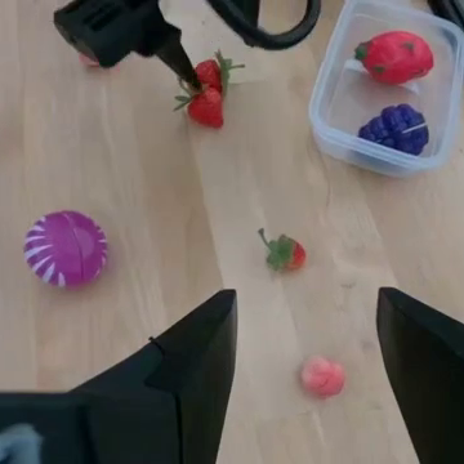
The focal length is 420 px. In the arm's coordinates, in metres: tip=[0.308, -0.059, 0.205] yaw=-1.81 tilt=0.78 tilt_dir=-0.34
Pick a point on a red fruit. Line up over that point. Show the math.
Red fruit: pixel (396, 57)
Where the gripper would land: (253, 379)
Offset right in the image ≈ 0.124 m
Offset up in the image ≈ 0.279 m
Image right, in the arm's axes = (cos(yaw), sin(yaw)) = (cos(-1.81), sin(-1.81)) = (-0.237, -0.972)
Image up, in the arm's axes = (-sin(yaw), cos(yaw)) = (0.972, -0.237)
Move = offset right × image right + offset up × image up = 0.124 × (-0.237, -0.972) + 0.279 × (0.972, -0.237) = (0.242, -0.187) m
Target = tip + move = (0.308, -0.059) + (0.242, -0.187) = (0.550, -0.246) m
Length of the move = √(0.242² + (-0.187)²) = 0.306 m
Lined up to begin with (within 0.02 m)? 0.306 ≥ 0.02, so no
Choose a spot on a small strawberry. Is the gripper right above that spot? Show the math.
Small strawberry: pixel (284, 251)
Where the gripper would land: (253, 379)
Offset right in the image ≈ 0.021 m
Offset up in the image ≈ 0.095 m
Image right, in the arm's axes = (cos(yaw), sin(yaw)) = (cos(-1.81), sin(-1.81)) = (-0.237, -0.972)
Image up, in the arm's axes = (-sin(yaw), cos(yaw)) = (0.972, -0.237)
Move = offset right × image right + offset up × image up = 0.021 × (-0.237, -0.972) + 0.095 × (0.972, -0.237) = (0.087, -0.043) m
Target = tip + move = (0.308, -0.059) + (0.087, -0.043) = (0.395, -0.102) m
Length of the move = √(0.087² + (-0.043)²) = 0.097 m
Lined up (within 0.02 m)? 0.097 ≥ 0.02, so no
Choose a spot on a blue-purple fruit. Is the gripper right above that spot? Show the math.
Blue-purple fruit: pixel (393, 126)
Where the gripper would land: (253, 379)
Offset right in the image ≈ 0.112 m
Offset up in the image ≈ 0.199 m
Image right, in the arm's axes = (cos(yaw), sin(yaw)) = (cos(-1.81), sin(-1.81)) = (-0.237, -0.972)
Image up, in the arm's axes = (-sin(yaw), cos(yaw)) = (0.972, -0.237)
Move = offset right × image right + offset up × image up = 0.112 × (-0.237, -0.972) + 0.199 × (0.972, -0.237) = (0.167, -0.156) m
Target = tip + move = (0.308, -0.059) + (0.167, -0.156) = (0.475, -0.215) m
Length of the move = √(0.167² + (-0.156)²) = 0.229 m
Lined up (within 0.02 m)? 0.229 ≥ 0.02, so no
